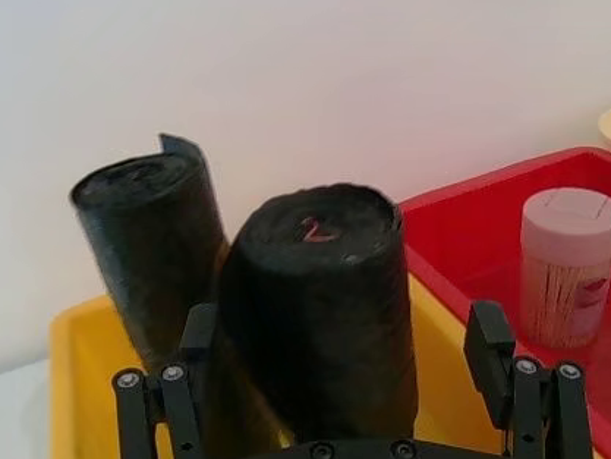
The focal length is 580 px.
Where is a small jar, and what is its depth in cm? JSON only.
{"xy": [569, 236], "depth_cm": 29.4}
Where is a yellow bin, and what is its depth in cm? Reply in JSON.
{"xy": [91, 346], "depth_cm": 29.7}
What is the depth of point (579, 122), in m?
0.472
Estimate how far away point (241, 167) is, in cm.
36.1
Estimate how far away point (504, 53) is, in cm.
41.3
